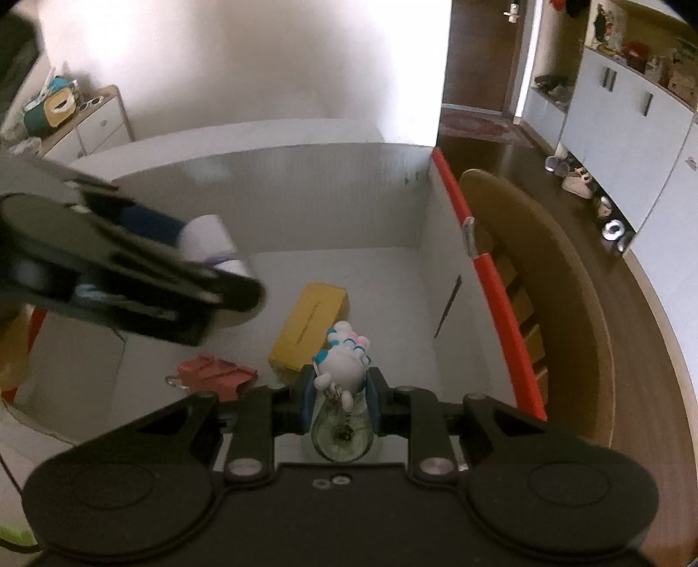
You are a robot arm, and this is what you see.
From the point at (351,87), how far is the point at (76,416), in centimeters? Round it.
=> 121 centimeters
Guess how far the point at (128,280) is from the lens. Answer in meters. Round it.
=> 0.08 meters
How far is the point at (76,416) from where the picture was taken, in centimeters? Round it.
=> 17 centimeters
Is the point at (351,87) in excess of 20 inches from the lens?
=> yes
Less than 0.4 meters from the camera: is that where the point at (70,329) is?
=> yes
